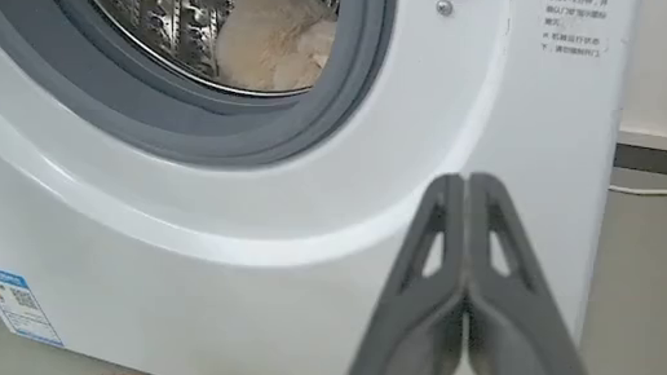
Now find how far the spot at (207,272) is from the spot at (281,34). Give it in cm. Round it. 22 cm
Now find how far the spot at (0,51) is from the spot at (634,214). Give it in cm. Round it. 75 cm
Now find how far the spot at (562,123) is from the spot at (464,107). Give it in cm. Round it. 6 cm
So how far away from us is the spot at (634,214) in this picture in cm? Round it. 83 cm
Looking at this photo, is the spot at (207,272) or the spot at (562,123) farther from where the picture was taken? the spot at (207,272)
depth from camera for the spot at (281,34)
Give it in cm. Round it. 58 cm
the depth at the spot at (0,51) in cm? Round it. 52 cm
Estimate depth: the spot at (248,360). Give it in cm. Round it. 61 cm
